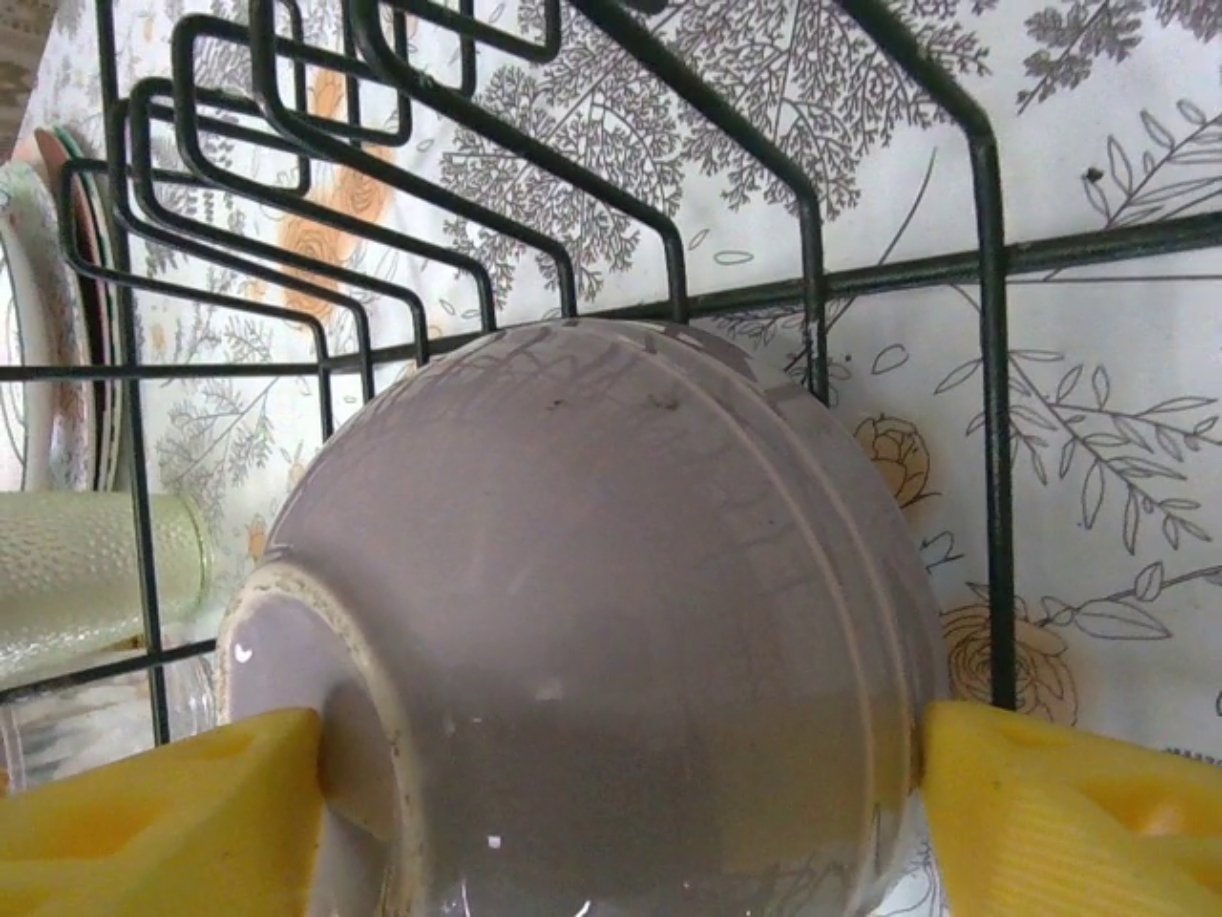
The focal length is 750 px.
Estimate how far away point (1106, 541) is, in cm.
11.3
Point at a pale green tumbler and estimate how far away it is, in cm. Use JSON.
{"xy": [69, 572], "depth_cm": 29.3}
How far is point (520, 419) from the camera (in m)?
0.089
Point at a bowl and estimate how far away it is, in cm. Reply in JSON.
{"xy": [592, 593], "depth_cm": 7.9}
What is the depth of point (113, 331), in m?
0.375
